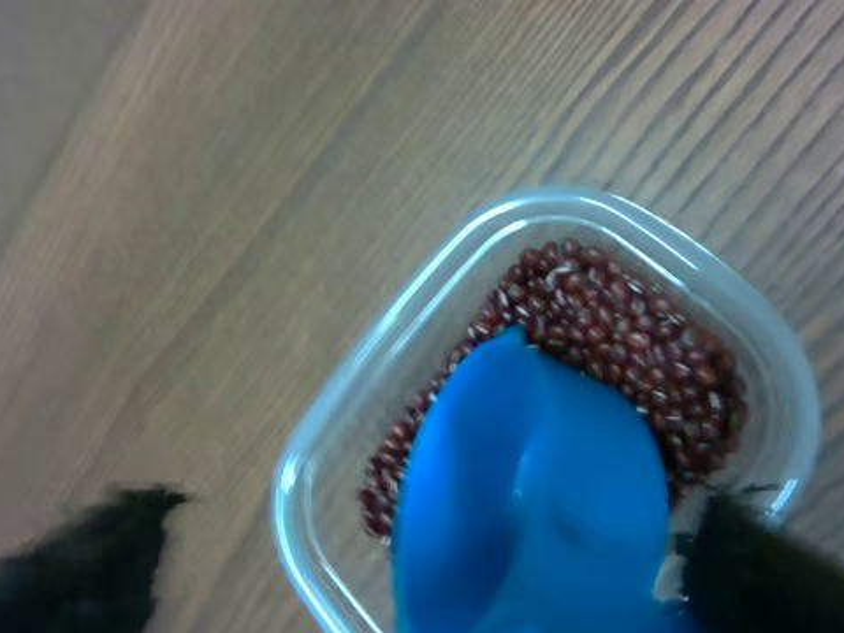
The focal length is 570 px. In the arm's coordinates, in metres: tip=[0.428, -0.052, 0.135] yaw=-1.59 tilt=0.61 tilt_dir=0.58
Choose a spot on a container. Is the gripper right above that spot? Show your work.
Container: pixel (336, 561)
Where the gripper would land: (567, 422)
Error right in the picture ≈ -0.067 m
Error up in the picture ≈ -0.043 m
Picture right, in the arm's axes = (cos(yaw), sin(yaw)) = (cos(-1.59), sin(-1.59)) = (-0.019, -1.000)
Picture up, in the arm's axes = (-sin(yaw), cos(yaw)) = (1.000, -0.019)
Move = error right × picture right + error up × picture up = -0.067 × (-0.019, -1.000) + (-0.043) × (1.000, -0.019) = (-0.042, 0.068) m
Target = tip + move = (0.428, -0.052) + (-0.042, 0.068) = (0.386, 0.016) m
Length of the move = √((-0.042)² + 0.068²) = 0.080 m
Lined up (within 0.02 m)? 0.080 ≥ 0.02, so no
